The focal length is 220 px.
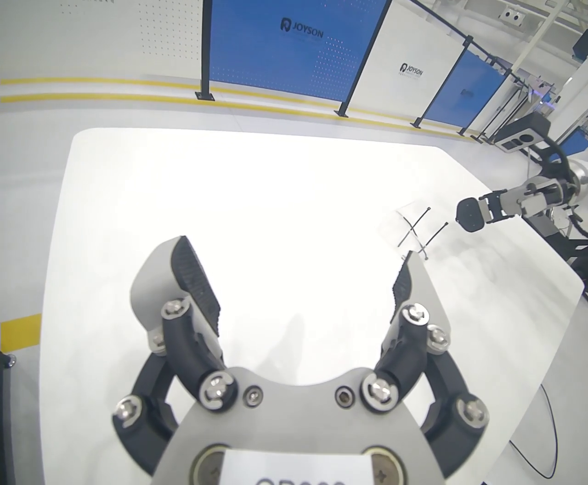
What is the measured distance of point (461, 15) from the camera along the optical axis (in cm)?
283.0

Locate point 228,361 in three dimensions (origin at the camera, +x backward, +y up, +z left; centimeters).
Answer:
(-18.9, -10.4, 6.1)

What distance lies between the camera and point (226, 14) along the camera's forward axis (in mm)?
1415

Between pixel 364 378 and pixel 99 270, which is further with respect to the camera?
pixel 99 270

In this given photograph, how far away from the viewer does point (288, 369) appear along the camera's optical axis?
200 millimetres

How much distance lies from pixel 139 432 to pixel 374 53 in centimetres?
287.9

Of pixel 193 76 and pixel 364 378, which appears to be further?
pixel 193 76

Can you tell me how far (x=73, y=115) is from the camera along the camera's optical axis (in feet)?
4.037

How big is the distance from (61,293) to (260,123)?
6.338ft

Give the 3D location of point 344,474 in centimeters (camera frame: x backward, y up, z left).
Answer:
(-4.4, -5.0, -1.0)

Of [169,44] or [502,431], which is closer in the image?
[502,431]

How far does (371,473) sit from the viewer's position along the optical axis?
1.75 inches

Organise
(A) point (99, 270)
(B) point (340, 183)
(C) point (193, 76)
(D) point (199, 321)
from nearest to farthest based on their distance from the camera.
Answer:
(D) point (199, 321) < (A) point (99, 270) < (B) point (340, 183) < (C) point (193, 76)

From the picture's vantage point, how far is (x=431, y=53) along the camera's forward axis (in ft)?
7.309

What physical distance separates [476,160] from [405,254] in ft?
11.326

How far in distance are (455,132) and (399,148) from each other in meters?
3.828

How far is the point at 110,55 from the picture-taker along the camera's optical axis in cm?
132.9

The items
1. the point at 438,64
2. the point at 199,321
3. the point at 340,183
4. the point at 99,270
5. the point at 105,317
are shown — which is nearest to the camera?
the point at 199,321

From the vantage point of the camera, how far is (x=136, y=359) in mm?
168

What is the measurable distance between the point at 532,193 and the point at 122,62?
2239mm

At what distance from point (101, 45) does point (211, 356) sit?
217.2 centimetres

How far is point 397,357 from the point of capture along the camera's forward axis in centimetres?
7.1

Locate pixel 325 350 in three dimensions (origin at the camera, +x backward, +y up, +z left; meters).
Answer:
(-0.221, -0.110, -0.027)
